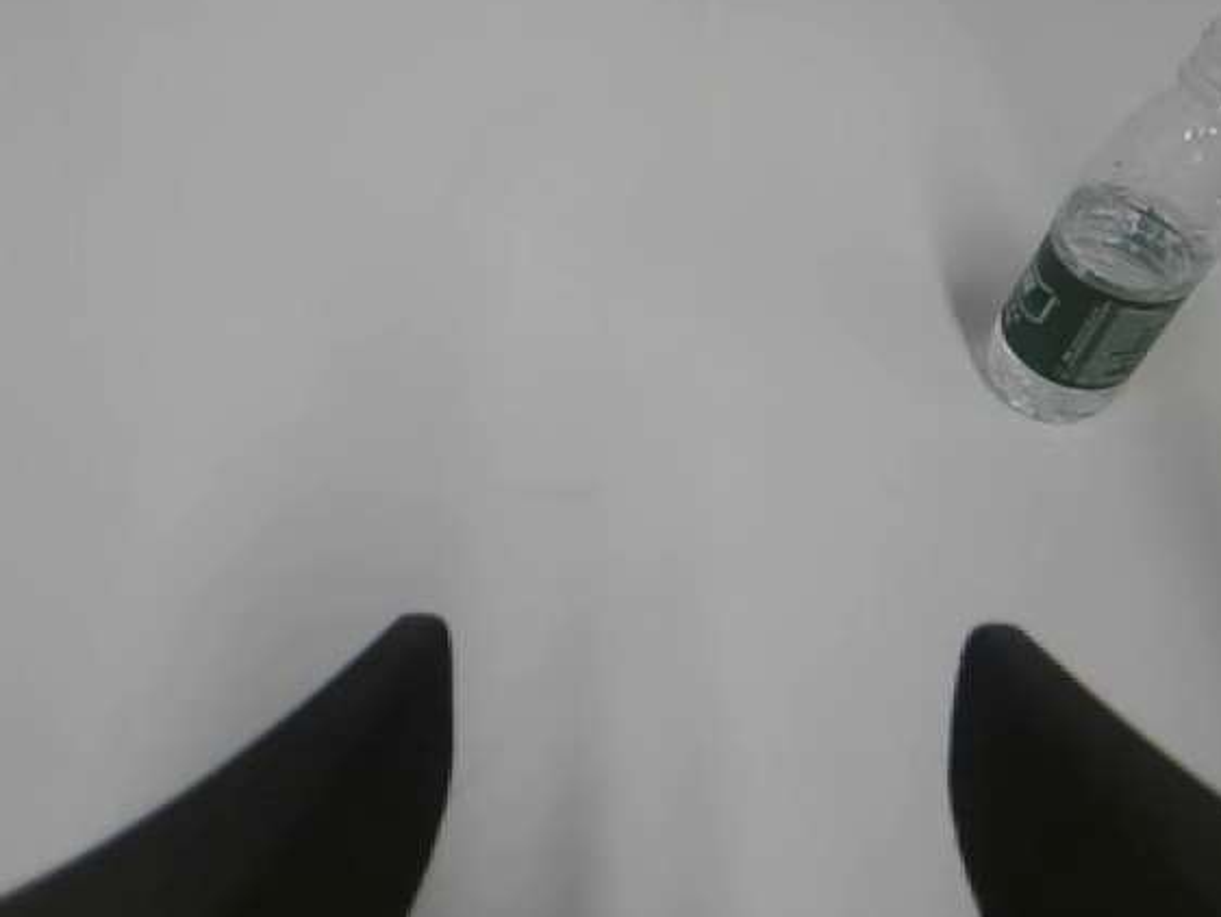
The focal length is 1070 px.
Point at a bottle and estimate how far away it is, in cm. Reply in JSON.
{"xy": [1102, 270], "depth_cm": 37.3}
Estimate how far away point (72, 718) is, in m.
0.32
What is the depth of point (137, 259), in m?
0.43
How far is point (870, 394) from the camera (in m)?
0.43
